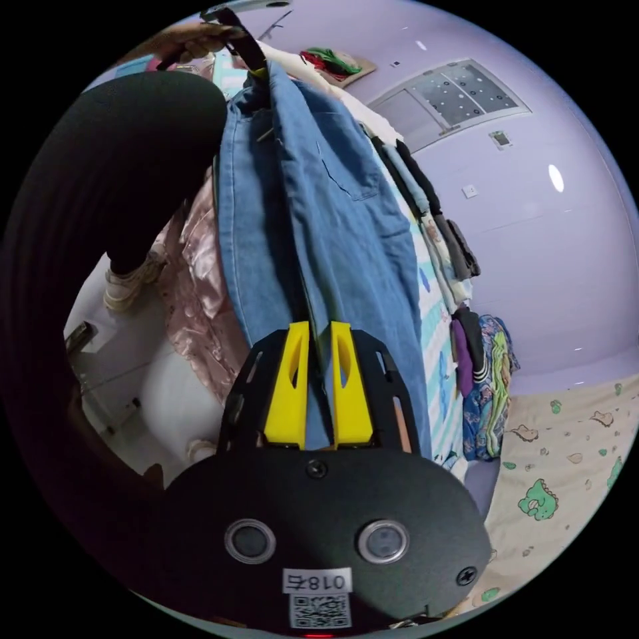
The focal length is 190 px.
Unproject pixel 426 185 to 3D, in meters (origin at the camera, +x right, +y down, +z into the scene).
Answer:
(0.380, -0.482, 0.474)

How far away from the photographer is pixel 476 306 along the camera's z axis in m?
1.177

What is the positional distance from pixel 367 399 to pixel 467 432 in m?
1.072

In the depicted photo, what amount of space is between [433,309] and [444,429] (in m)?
0.393

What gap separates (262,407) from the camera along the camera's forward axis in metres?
0.067

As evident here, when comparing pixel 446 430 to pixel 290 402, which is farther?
pixel 446 430

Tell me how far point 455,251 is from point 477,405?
676 millimetres

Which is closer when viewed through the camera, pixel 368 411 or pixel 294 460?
pixel 294 460

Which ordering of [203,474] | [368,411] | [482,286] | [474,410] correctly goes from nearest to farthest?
1. [203,474]
2. [368,411]
3. [474,410]
4. [482,286]

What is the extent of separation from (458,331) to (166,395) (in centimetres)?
100.8

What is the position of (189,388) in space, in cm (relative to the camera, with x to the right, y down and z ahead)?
(-42.9, 21.3, 51.8)

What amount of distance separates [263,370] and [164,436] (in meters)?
0.684

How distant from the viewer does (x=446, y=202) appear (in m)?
1.046

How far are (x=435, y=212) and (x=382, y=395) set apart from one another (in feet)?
2.299

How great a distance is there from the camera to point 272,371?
0.269ft

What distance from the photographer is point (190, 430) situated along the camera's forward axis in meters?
0.486

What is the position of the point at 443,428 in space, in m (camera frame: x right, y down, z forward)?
(0.402, 0.332, 0.460)

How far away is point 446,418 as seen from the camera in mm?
486

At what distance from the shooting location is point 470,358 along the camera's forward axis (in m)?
0.556

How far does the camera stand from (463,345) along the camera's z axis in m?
0.546

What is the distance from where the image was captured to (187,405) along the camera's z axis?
0.501 metres

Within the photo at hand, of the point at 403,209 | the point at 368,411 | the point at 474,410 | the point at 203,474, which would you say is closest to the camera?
the point at 203,474

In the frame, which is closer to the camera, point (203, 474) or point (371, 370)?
point (203, 474)
